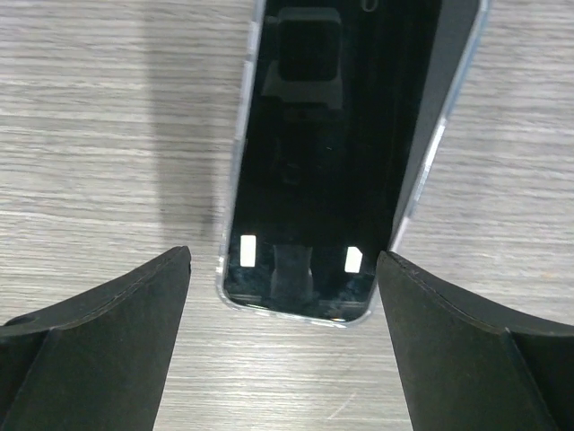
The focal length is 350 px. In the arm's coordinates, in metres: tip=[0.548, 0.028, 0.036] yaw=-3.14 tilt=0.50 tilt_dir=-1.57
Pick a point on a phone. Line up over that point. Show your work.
Phone: pixel (350, 90)
Going straight down, the gripper lands at: (282, 246)
Error right in the picture ≈ 0.025 m
Error up in the picture ≈ 0.067 m
Picture right, in the arm's axes = (cos(yaw), sin(yaw)) = (cos(-3.14), sin(-3.14)) = (-1.000, -0.002)
Picture up, in the arm's axes = (-sin(yaw), cos(yaw)) = (0.002, -1.000)
Move = error right · picture right + error up · picture up = 0.025 · (-1.000, -0.002) + 0.067 · (0.002, -1.000) = (-0.025, -0.067) m
New position = tip + move = (0.548, 0.028) + (-0.025, -0.067) = (0.523, -0.039) m
Distance to move = √((-0.025)² + (-0.067)²) = 0.072 m
Lined up before the move (within 0.02 m)? 0.072 ≥ 0.02, so no
